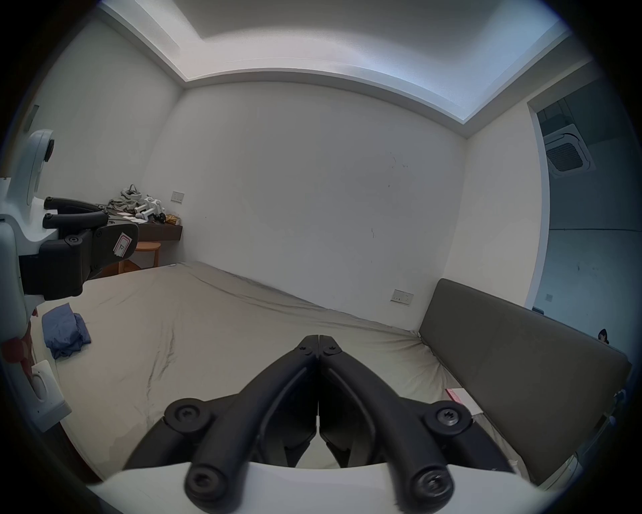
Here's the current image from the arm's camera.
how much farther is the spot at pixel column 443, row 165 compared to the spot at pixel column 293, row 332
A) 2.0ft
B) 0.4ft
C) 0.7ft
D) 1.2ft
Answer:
D)
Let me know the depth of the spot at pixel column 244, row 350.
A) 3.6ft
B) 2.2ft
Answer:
B)
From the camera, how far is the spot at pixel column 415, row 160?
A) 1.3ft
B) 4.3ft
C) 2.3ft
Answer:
B)
